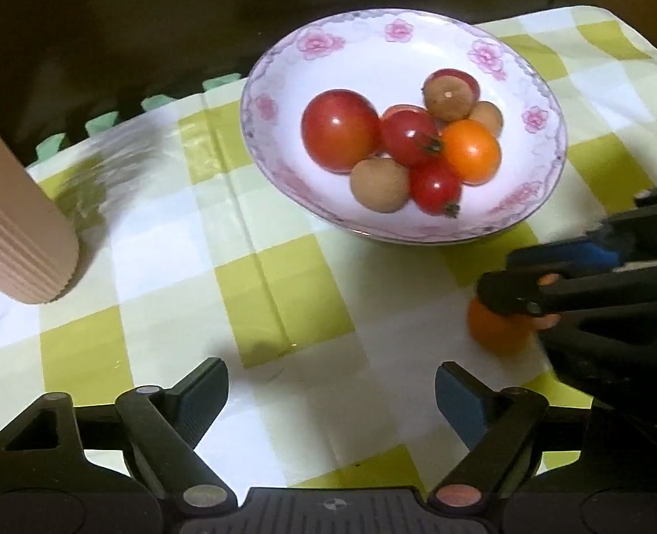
Determine whether pixel (151, 460) or pixel (425, 452) is closer to the camera.
=> pixel (151, 460)
Is it pixel (571, 202) or pixel (36, 383) that's farther from the camera?
=> pixel (571, 202)
From the camera's viewpoint, is pixel (497, 516) closer in than pixel (104, 294)? Write 1 for yes and 0 for no.
=> 1
I want to know how far pixel (354, 303) is from the camera. Answer in centimetres.
=> 20.9 cm
Estimate the real-world distance between pixel (571, 202) and pixel (354, 303). Answer in centimetres.
=> 14.7 cm
